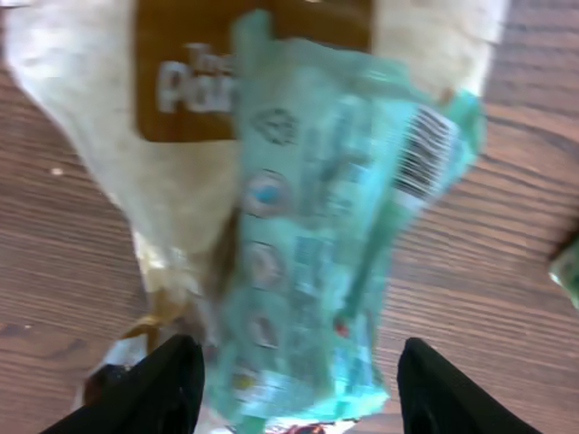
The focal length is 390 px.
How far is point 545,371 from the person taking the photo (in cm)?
19.4

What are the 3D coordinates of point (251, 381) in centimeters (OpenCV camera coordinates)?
(-1.2, 5.1, 12.1)

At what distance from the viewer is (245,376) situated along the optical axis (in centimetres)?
12.1

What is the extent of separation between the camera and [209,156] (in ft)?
0.388

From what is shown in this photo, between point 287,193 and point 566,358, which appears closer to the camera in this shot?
point 287,193

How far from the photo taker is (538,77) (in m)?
0.131

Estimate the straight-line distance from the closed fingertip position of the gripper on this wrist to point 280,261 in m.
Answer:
0.027

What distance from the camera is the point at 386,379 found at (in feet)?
0.679

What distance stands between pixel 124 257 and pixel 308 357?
110 millimetres

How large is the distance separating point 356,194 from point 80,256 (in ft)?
0.483

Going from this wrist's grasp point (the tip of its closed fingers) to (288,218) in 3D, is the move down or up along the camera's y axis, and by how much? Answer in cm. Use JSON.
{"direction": "up", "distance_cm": 3.3}

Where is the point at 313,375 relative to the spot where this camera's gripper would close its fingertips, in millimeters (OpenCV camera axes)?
(7, 15, 26)

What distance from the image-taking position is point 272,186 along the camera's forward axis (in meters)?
0.105

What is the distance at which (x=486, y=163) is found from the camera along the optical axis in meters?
0.147

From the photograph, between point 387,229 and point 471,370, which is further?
point 471,370

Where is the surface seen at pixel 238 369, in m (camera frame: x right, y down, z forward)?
(-0.016, 0.047, 0.122)

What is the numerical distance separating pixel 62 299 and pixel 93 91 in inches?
5.33

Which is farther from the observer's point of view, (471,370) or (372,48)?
(471,370)

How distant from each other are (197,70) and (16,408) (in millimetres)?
268

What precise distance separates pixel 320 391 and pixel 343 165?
7.2 cm

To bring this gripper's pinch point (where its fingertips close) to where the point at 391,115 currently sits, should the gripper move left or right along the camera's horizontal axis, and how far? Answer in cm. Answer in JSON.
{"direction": "right", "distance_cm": 2.6}

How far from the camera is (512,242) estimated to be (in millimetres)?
162

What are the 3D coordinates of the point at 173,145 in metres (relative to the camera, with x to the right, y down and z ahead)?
(-0.035, -0.022, 0.118)

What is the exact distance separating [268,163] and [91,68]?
59mm

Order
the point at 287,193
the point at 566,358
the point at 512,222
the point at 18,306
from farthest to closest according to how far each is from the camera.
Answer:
the point at 18,306 > the point at 566,358 > the point at 512,222 > the point at 287,193

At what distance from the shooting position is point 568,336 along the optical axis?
0.182 meters

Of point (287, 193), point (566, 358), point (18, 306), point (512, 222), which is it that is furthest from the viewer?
point (18, 306)
